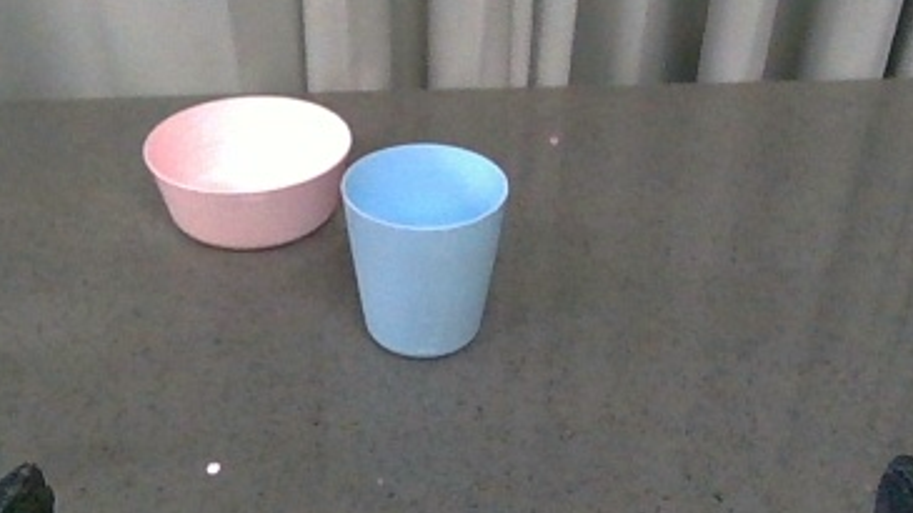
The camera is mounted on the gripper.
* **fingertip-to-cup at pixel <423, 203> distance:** 404 millimetres
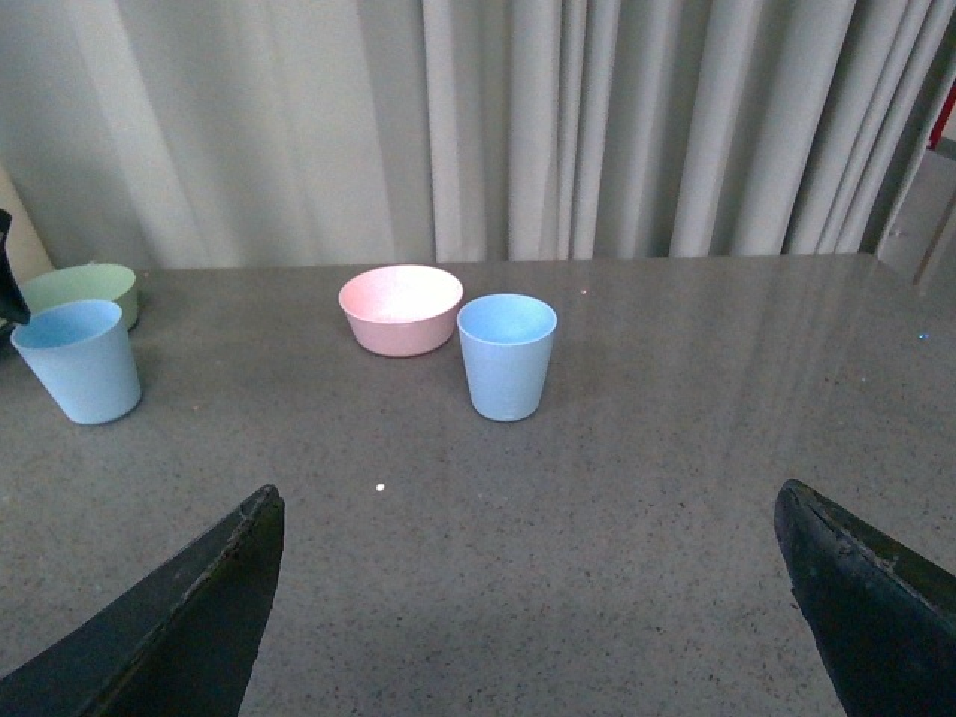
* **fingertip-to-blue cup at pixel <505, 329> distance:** 403 millimetres
